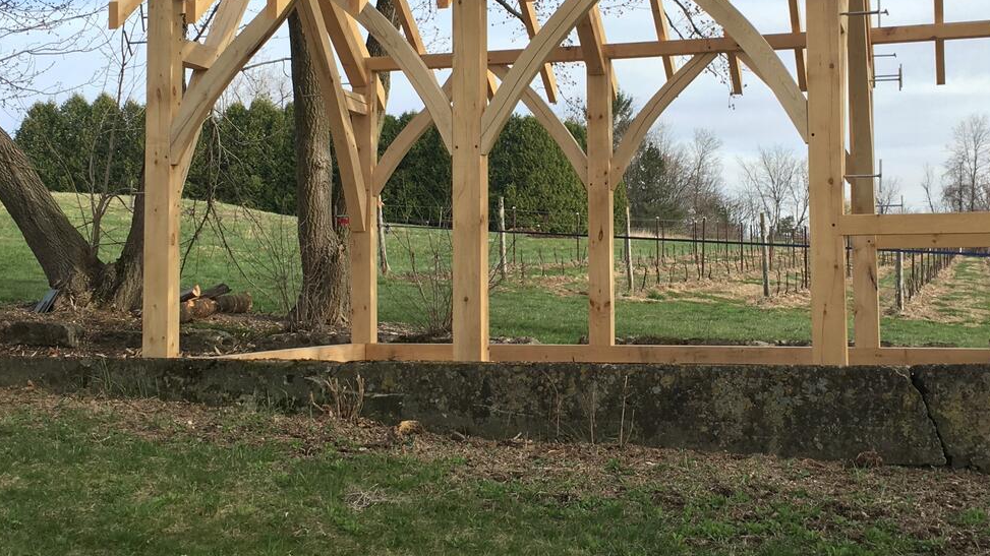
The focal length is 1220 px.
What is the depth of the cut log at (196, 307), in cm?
1264.8
